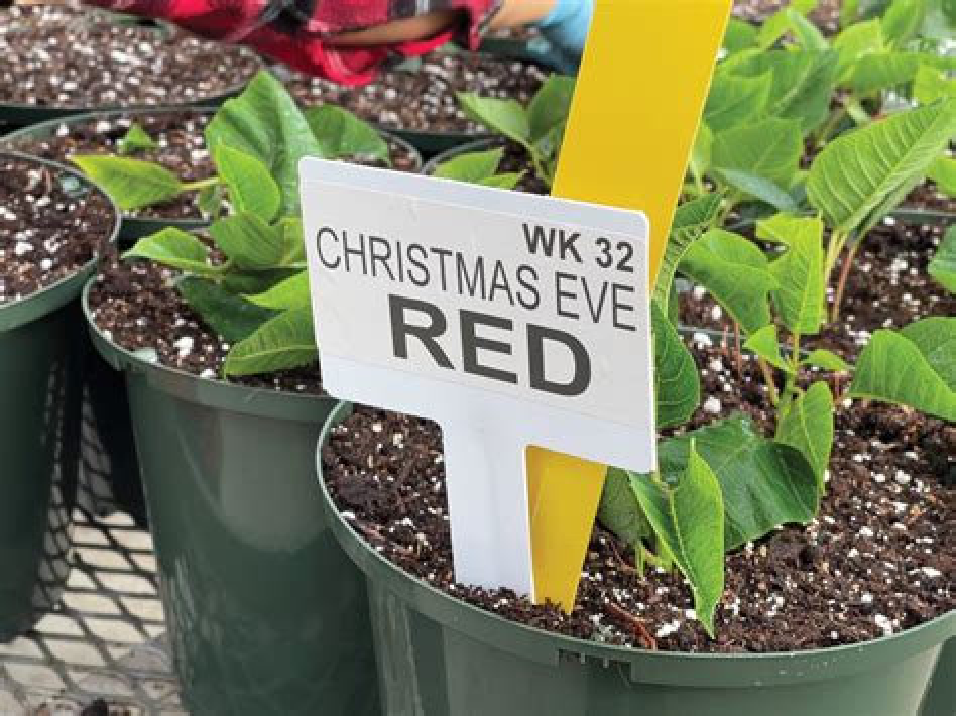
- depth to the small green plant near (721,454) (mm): 844
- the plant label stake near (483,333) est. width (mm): 117
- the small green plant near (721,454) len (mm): 161
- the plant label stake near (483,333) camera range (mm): 762
